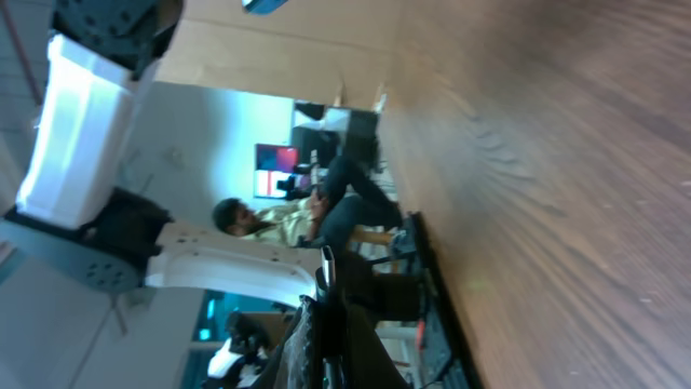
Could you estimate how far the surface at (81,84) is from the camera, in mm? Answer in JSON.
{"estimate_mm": 254}
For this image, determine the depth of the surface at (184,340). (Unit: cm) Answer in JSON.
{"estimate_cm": 435.3}
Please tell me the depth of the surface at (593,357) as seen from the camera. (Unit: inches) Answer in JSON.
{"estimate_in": 9.4}
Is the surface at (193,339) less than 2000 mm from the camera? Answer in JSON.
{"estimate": false}
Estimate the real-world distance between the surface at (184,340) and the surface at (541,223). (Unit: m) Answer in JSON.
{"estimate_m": 4.938}
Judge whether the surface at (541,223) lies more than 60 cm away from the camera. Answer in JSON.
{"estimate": false}
